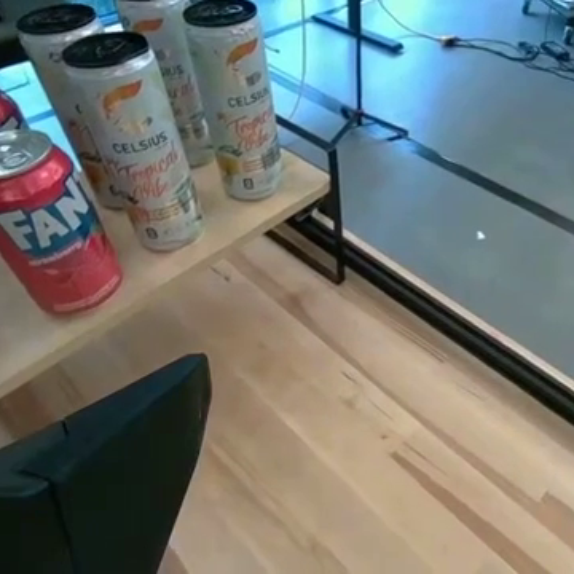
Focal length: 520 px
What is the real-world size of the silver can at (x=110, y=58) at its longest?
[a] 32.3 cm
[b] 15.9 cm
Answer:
b
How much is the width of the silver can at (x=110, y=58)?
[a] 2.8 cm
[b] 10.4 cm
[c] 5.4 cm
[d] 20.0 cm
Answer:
c
